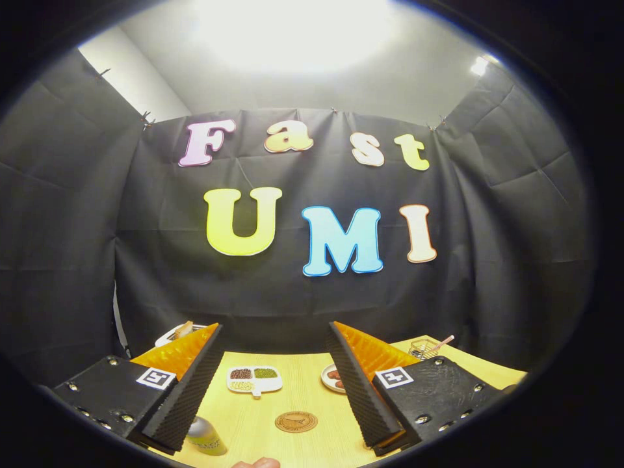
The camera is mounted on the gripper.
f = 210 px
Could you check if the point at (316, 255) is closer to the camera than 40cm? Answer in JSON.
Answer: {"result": false}
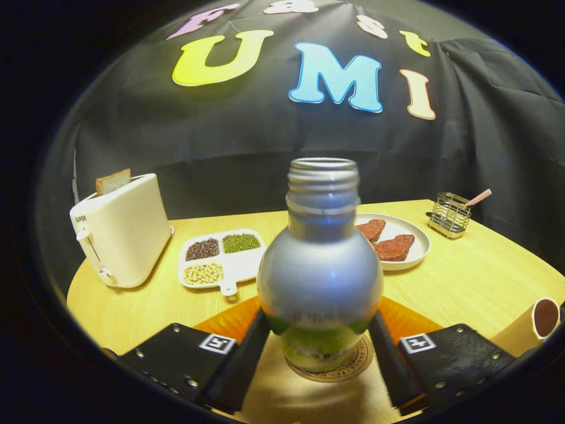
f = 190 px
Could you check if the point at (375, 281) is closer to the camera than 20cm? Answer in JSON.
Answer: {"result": true}
